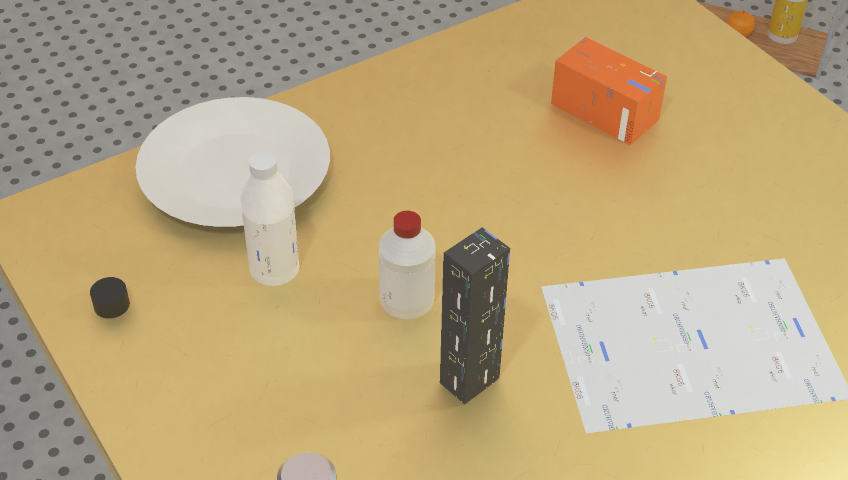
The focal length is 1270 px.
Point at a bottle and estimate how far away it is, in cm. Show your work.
Location: (269, 222)
Endpoints: (243, 221), (294, 215)
Span in the image = sqrt((294 - 243)**2 + (221 - 215)**2) = 51 px
Actual span ~ 5.6 cm
Depth = focal length * actual span / span in the image = 1270 * 5.6 / 51 = 139.5 cm
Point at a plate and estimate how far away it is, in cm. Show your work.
Location: (217, 154)
Endpoints: (143, 190), (321, 130)
Span in the image = sqrt((321 - 143)**2 + (190 - 130)**2) = 188 px
Actual span ~ 23.9 cm
Depth = focal length * actual span / span in the image = 1270 * 23.9 / 188 = 161.5 cm
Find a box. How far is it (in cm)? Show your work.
Location: (473, 313)
Endpoints: (442, 314), (504, 316)
Span in the image = sqrt((504 - 442)**2 + (316 - 314)**2) = 62 px
Actual span ~ 6.5 cm
Depth = focal length * actual span / span in the image = 1270 * 6.5 / 62 = 133.1 cm
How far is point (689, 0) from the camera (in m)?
1.874
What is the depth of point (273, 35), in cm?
289.1
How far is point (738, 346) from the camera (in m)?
1.410
